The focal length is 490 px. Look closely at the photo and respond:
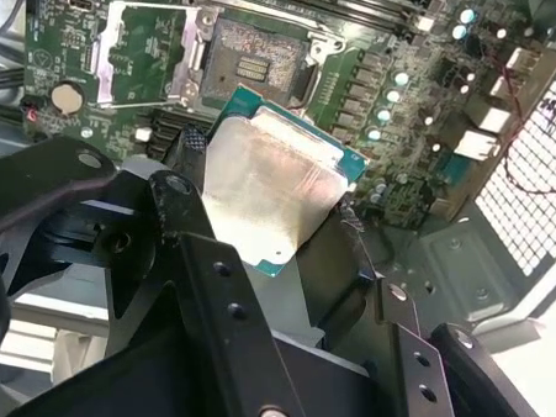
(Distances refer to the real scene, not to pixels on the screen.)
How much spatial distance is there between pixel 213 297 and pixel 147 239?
34 millimetres

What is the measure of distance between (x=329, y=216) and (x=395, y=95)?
197 mm

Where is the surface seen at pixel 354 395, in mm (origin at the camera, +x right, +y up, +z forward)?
(13, -32, 86)

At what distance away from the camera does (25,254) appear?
0.09 m

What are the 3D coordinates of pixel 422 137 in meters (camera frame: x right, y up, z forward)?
(0.099, 0.049, 0.350)

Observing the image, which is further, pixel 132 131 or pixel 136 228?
pixel 132 131

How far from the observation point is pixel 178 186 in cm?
11.0

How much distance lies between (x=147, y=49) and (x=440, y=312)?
240 mm

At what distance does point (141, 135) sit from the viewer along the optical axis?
316mm

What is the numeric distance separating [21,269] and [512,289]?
263mm

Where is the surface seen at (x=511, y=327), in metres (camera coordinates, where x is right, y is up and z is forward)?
(0.121, -0.062, 0.265)

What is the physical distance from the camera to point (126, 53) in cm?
30.3

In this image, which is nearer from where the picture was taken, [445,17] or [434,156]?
[445,17]

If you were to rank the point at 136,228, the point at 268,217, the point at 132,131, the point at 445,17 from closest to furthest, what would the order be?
1. the point at 136,228
2. the point at 268,217
3. the point at 445,17
4. the point at 132,131

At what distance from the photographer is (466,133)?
12.57 inches

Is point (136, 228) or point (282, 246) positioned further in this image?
point (282, 246)

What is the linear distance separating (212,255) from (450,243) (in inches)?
10.42

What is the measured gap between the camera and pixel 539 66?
0.31 meters

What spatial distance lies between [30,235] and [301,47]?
252 mm

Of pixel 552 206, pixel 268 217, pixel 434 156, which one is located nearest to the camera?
pixel 268 217

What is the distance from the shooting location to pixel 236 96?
132mm

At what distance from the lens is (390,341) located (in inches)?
3.83

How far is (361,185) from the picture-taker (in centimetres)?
36.9
